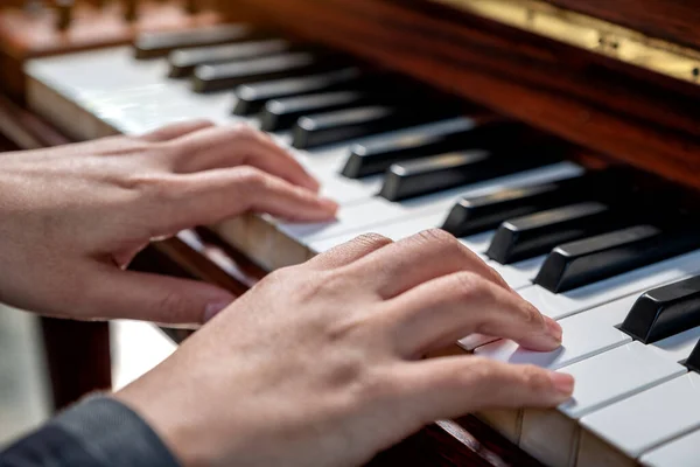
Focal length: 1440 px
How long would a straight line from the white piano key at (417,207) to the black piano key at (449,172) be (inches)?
~1.3in
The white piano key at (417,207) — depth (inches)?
~24.4in
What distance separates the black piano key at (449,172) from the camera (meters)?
~0.644m
